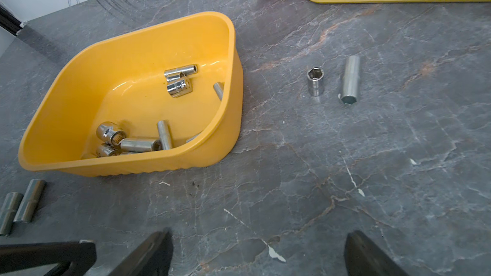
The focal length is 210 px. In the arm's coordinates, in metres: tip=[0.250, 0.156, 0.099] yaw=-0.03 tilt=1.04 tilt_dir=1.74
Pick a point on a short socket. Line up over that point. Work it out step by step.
Short socket: at (314, 82)
Where the gripper would land: (293, 249)
Error right in the image ≈ 0.035 m
Error up in the image ≈ 0.134 m
Image right, in the arm's axes = (cos(yaw), sin(yaw)) = (cos(-0.03), sin(-0.03)) = (1.000, -0.030)
Image up, in the arm's axes = (-sin(yaw), cos(yaw)) = (0.030, 1.000)
Move = error right × image right + error up × image up = 0.035 × (1.000, -0.030) + 0.134 × (0.030, 1.000) = (0.039, 0.133) m
Goal = tip + move = (0.250, 0.156) + (0.039, 0.133) = (0.289, 0.289) m
Distance to move = √(0.039² + 0.133²) = 0.139 m
Lined up already (within 0.02 m)? 0.139 ≥ 0.02, so no
